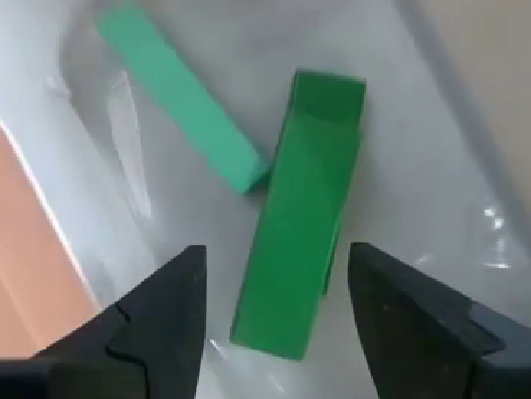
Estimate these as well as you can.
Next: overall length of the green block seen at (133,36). 2.9 inches
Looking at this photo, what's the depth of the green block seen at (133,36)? 6.0 inches
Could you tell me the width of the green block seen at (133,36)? 0.6 inches
